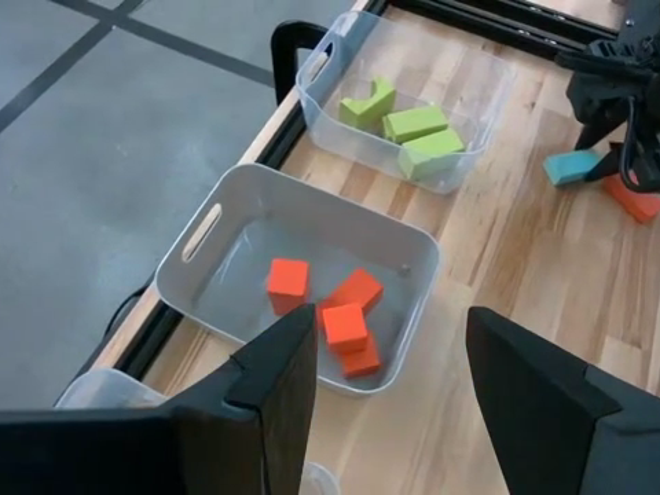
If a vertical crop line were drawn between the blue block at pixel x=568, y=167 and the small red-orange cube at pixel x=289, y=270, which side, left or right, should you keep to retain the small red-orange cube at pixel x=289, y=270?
Left.

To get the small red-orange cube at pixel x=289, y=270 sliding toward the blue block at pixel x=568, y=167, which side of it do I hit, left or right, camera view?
Left.

